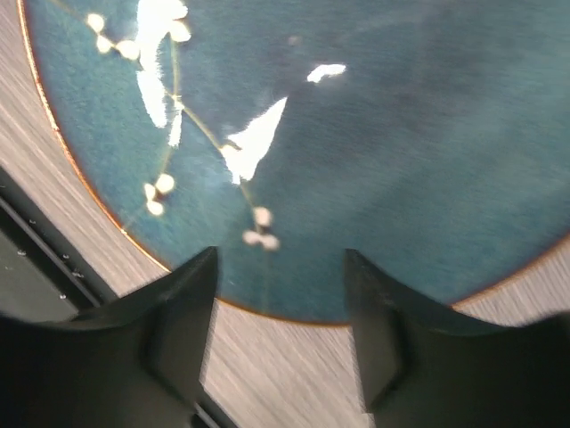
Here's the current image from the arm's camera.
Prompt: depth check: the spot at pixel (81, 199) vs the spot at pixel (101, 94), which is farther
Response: spot at pixel (81, 199)

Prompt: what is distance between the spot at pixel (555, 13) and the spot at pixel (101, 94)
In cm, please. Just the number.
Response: 18.5

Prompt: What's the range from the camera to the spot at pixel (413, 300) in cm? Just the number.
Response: 9.0

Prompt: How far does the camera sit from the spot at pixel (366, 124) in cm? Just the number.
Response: 14.5

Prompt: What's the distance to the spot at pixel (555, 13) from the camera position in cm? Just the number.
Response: 11.8

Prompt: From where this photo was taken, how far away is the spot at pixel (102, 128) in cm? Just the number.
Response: 17.2

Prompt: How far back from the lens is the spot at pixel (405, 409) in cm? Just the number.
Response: 7.8

